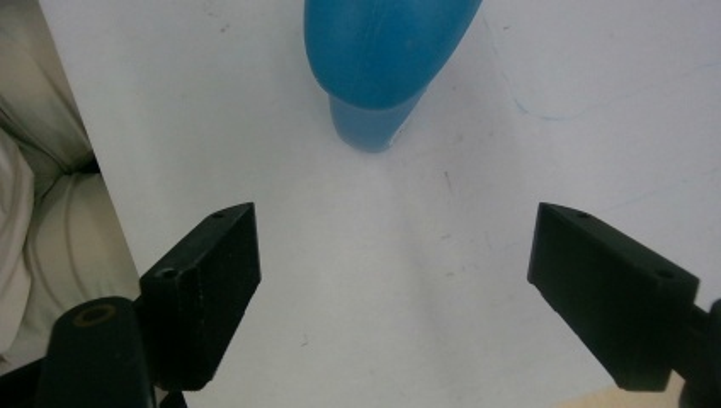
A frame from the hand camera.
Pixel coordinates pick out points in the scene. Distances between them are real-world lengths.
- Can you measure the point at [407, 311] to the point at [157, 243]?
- 18.8 centimeters
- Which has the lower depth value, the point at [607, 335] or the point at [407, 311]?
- the point at [607, 335]
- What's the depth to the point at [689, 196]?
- 25.7 centimeters
